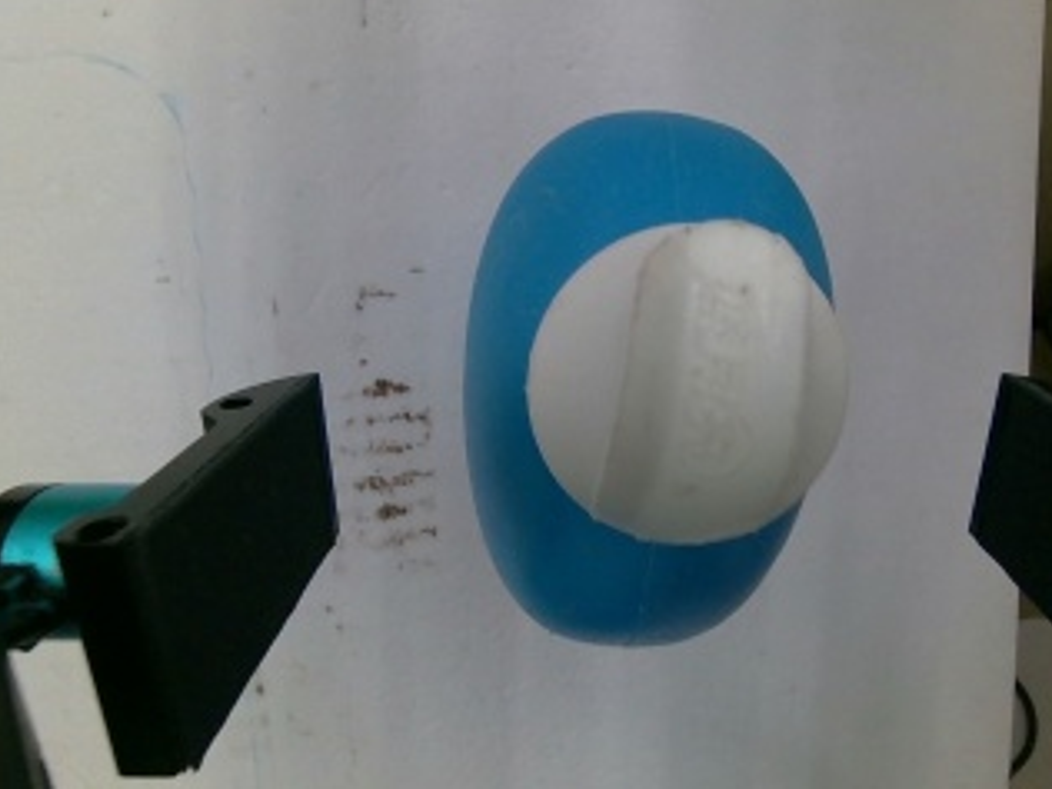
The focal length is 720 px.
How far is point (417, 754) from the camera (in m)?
0.27
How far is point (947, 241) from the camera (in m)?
0.26
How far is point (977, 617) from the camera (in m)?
0.28
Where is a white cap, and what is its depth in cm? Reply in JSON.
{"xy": [690, 381], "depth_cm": 6.3}
